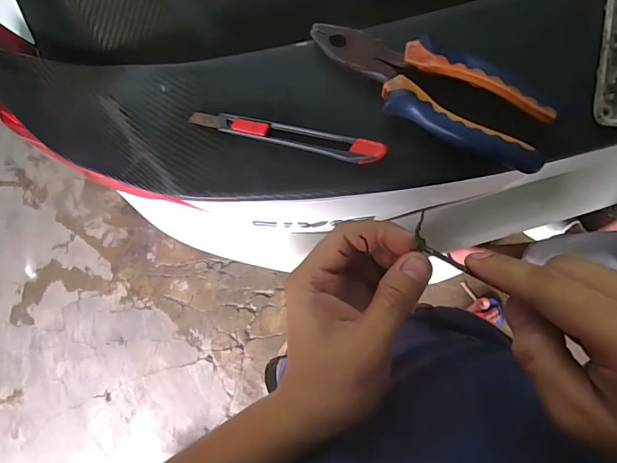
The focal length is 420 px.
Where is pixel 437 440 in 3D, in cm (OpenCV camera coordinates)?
(7.9, 12.7, 25.8)

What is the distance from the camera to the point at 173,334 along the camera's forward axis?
147.7cm

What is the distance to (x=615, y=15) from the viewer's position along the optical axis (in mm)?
278

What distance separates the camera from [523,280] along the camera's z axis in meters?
0.202

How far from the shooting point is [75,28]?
1.256 ft

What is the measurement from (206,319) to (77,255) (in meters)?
0.522

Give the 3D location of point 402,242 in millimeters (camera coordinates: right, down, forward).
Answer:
(55, 6, 247)

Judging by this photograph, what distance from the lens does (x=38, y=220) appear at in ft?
5.047

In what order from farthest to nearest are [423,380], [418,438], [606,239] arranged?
1. [606,239]
2. [423,380]
3. [418,438]

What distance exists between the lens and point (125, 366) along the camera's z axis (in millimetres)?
1485

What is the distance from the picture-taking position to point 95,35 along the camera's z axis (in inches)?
14.69

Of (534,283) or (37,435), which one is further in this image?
(37,435)

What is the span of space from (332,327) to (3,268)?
1.748 meters

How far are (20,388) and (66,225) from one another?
2.114ft

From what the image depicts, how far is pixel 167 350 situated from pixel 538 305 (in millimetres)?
1467

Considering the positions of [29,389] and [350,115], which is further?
[29,389]

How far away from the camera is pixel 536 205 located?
0.800m

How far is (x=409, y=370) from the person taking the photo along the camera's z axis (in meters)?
0.323

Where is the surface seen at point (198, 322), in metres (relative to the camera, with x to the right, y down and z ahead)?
(-0.381, 0.316, 1.463)

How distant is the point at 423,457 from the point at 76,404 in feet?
5.402

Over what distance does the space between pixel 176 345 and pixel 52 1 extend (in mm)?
1264

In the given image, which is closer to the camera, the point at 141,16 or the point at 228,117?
the point at 228,117

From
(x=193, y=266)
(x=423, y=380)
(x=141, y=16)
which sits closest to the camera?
(x=423, y=380)
